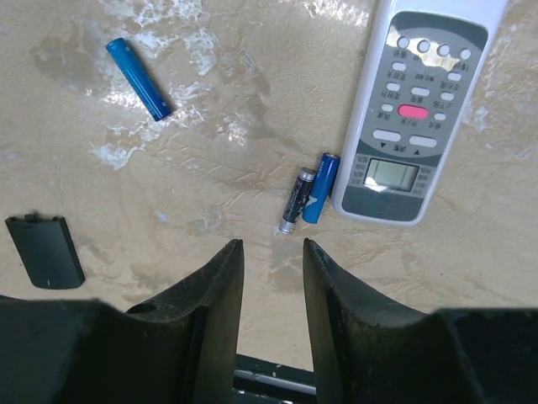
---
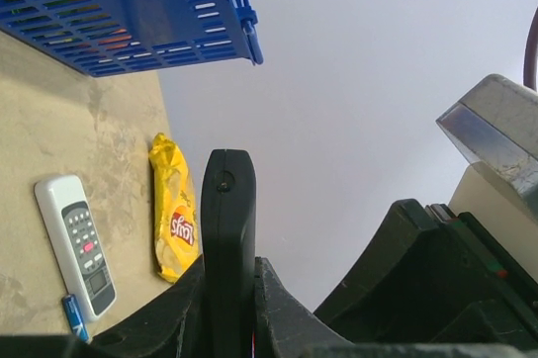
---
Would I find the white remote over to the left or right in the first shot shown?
right
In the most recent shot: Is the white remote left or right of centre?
left
